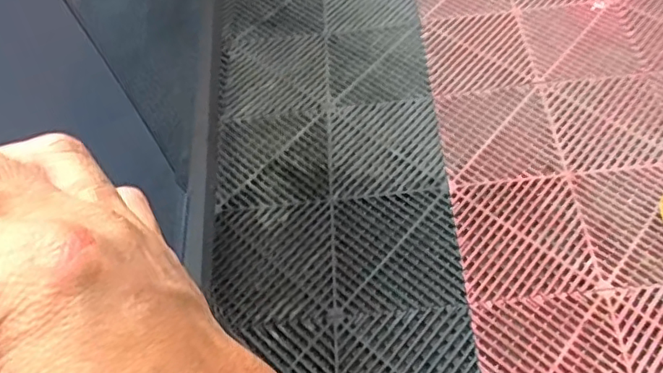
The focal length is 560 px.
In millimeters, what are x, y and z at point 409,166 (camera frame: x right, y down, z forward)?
(140, -36, 996)

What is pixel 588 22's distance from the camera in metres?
1.095

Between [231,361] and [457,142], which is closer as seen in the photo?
[231,361]

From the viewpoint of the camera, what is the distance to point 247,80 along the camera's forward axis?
3.822ft

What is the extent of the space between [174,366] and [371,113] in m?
0.932

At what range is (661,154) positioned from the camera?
0.922 m

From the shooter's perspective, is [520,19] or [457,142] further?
[520,19]

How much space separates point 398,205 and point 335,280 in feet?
0.546

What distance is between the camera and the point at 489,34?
1.135 m

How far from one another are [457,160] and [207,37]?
0.470 metres

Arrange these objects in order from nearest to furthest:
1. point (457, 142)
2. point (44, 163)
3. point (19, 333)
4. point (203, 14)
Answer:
point (19, 333) < point (44, 163) < point (203, 14) < point (457, 142)

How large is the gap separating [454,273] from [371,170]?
0.787 feet

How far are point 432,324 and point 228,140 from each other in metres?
0.506

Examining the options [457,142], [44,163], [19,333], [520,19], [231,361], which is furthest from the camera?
[520,19]

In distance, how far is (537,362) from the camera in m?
0.788

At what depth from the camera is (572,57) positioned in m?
1.057

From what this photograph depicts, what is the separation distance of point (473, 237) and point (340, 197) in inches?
9.21

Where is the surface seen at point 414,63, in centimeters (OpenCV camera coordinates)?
(16.9, -24.8, 111.9)

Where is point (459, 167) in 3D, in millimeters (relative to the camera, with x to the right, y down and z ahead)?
(225, -34, 976)

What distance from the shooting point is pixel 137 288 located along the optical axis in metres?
0.161

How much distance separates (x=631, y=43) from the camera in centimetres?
107.2

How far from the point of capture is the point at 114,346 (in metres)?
0.148

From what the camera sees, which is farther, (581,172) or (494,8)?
(494,8)
